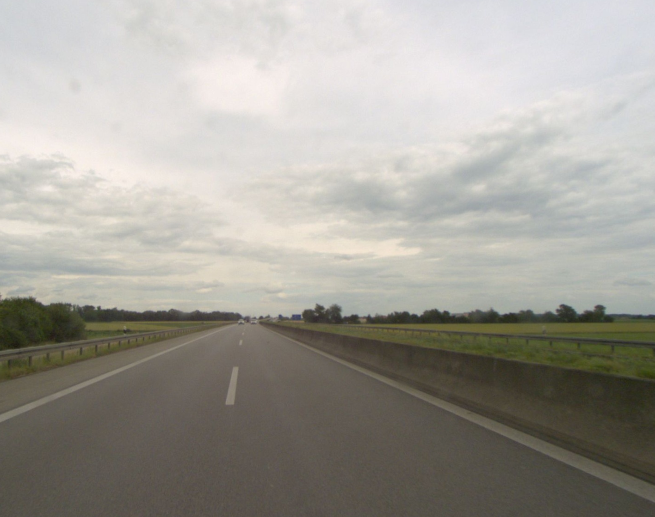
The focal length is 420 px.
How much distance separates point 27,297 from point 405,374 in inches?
2540

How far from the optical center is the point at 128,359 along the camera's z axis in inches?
644

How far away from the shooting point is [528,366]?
7.69 m

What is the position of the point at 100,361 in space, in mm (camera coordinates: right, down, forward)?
(-9243, 4092, 15286)

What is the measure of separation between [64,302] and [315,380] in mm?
60710

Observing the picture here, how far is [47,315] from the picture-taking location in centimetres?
5085

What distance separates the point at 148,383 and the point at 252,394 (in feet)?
11.0

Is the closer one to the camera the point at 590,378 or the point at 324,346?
the point at 590,378

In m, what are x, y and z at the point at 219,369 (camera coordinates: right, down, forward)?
(-3.57, 3.58, 13.07)

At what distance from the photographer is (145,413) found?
22.2ft

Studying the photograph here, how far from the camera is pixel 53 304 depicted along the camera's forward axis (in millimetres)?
55927

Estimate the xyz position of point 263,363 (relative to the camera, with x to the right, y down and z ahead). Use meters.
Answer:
(-2.33, 3.76, 14.72)

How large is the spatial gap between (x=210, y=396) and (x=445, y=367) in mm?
4759

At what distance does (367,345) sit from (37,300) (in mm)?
59680

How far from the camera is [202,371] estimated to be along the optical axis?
497 inches

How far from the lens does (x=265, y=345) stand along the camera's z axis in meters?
24.0

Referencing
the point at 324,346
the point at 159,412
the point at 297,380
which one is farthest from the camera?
the point at 324,346

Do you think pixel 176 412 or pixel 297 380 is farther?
pixel 297 380

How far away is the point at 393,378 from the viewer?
1083 centimetres

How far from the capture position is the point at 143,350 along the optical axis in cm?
2128

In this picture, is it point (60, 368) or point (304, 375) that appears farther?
point (60, 368)

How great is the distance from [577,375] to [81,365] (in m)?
14.8

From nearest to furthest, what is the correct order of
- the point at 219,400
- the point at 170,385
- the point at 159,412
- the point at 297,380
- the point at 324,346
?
the point at 159,412 < the point at 219,400 < the point at 170,385 < the point at 297,380 < the point at 324,346
